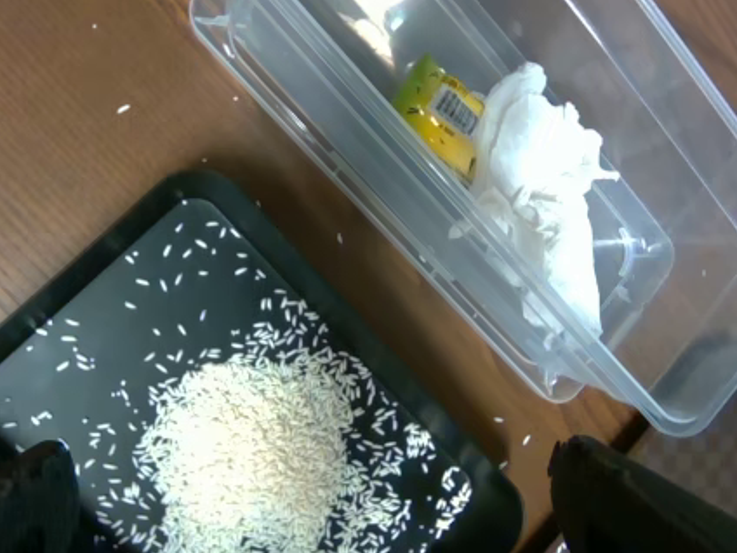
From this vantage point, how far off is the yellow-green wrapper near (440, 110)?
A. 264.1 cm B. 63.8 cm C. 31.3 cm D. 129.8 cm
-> C
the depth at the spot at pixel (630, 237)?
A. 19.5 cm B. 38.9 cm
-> B
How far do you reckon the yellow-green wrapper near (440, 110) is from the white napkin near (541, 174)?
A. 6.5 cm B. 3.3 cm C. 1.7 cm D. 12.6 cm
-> A
